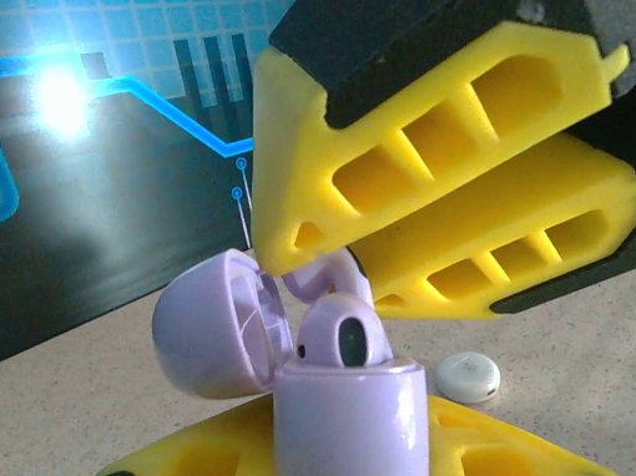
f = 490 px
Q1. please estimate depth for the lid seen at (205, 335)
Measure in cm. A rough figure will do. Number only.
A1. 6

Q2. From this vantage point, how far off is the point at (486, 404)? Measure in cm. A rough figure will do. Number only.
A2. 36

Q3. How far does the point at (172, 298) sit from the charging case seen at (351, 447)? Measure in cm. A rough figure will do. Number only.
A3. 3

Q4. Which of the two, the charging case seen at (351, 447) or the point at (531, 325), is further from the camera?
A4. point at (531, 325)

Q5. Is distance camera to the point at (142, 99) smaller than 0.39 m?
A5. nope

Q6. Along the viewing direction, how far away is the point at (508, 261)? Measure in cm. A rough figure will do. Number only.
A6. 9

